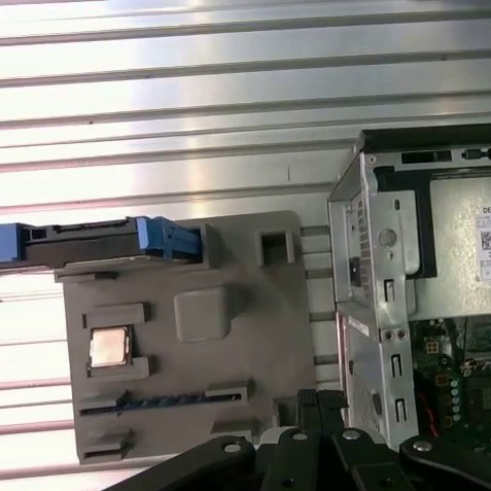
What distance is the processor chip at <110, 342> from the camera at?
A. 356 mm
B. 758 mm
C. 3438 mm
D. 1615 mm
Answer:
A. 356 mm
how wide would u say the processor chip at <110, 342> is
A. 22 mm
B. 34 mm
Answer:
B. 34 mm
